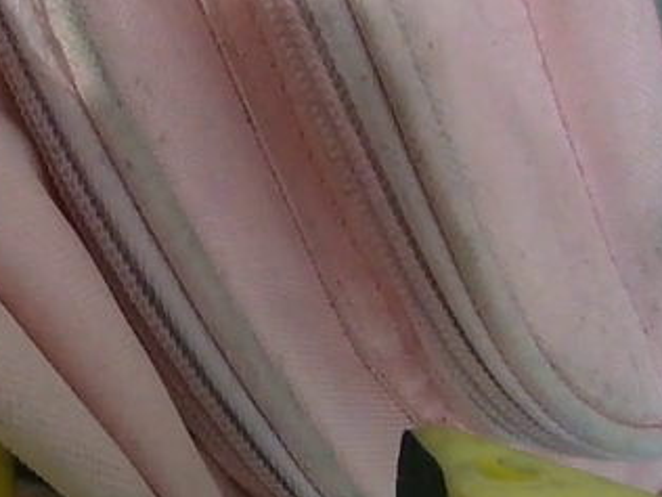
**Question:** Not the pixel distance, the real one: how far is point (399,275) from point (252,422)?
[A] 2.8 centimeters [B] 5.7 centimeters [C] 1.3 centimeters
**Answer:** [A] 2.8 centimeters

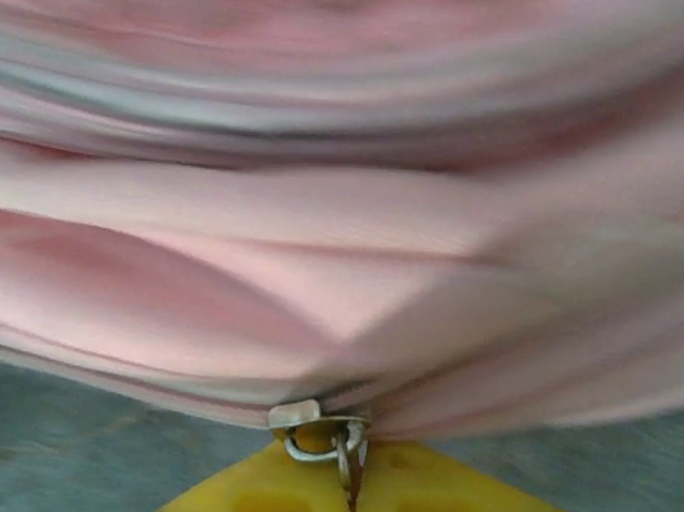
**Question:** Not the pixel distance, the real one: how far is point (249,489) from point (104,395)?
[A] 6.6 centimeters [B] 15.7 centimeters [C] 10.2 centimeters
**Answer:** [B] 15.7 centimeters

